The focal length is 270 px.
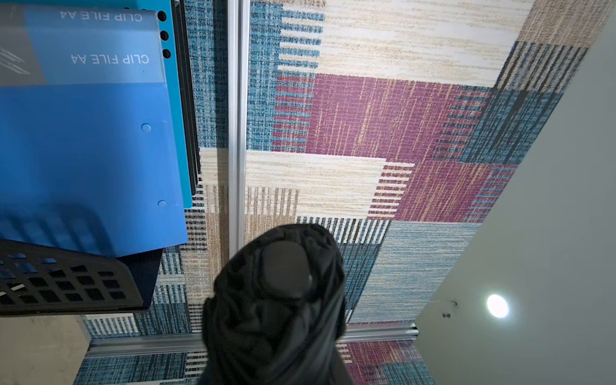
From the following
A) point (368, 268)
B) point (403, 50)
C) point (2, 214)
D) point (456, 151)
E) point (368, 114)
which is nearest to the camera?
point (2, 214)

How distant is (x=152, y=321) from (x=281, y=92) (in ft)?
2.124

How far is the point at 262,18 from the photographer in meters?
0.363

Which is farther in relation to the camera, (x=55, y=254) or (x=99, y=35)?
(x=55, y=254)

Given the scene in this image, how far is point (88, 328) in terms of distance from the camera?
64.0cm

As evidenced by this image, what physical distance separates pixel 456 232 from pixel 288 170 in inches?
17.63

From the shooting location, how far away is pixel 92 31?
16.5 cm

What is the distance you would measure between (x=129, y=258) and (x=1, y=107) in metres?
0.200

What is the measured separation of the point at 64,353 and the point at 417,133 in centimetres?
83.5

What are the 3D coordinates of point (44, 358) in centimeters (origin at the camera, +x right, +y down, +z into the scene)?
(-51.1, 30.2, 47.1)

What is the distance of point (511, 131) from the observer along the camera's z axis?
560mm

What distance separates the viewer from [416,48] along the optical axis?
16.86 inches

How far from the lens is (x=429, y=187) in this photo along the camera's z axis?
23.55 inches

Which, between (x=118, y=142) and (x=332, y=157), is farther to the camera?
(x=332, y=157)

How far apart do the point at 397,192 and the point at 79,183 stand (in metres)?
0.531

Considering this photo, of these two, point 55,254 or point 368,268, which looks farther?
point 368,268

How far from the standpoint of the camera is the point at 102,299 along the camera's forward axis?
0.255m

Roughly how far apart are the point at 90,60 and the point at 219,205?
0.375 meters

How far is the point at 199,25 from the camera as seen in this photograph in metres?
0.355

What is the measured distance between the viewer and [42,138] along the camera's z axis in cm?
18.3

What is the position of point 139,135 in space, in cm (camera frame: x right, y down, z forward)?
(-14.5, -4.6, 21.8)

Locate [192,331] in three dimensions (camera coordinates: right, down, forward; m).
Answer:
(-0.333, 0.372, 0.744)

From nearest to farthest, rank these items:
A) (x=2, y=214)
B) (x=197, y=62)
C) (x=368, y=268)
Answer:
(x=2, y=214) < (x=197, y=62) < (x=368, y=268)
